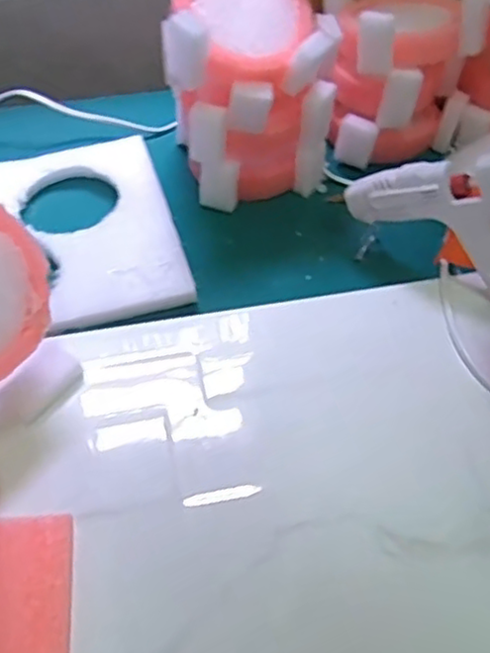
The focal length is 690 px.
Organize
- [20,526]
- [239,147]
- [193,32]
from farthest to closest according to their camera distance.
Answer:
1. [239,147]
2. [193,32]
3. [20,526]

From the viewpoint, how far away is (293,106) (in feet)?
1.609

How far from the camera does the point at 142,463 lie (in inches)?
15.56

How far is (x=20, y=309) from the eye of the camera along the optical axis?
0.366m

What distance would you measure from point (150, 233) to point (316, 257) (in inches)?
4.91

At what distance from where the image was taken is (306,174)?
1.800 feet

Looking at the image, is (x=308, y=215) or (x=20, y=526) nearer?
(x=20, y=526)

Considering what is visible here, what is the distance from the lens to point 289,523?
38.5 cm

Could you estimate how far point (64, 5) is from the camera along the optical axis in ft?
2.274

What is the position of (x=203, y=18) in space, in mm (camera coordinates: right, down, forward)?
(-28, -212, 459)

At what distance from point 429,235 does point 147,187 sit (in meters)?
0.219

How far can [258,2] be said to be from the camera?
47.2cm

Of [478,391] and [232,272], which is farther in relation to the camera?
[232,272]

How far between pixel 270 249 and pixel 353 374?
13.1cm

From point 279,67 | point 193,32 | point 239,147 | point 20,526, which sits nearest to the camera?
point 20,526

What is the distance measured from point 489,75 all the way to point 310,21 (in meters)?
0.171

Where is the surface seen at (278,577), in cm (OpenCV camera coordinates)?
(1.8, 13.0, 36.8)

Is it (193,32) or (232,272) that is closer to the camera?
(193,32)

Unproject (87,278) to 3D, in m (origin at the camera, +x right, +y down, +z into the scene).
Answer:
(-0.109, -0.034, 0.476)

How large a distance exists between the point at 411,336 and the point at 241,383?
117 millimetres

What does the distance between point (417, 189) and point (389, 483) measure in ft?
0.610

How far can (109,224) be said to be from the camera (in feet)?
1.670

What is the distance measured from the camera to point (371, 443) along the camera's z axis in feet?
1.346
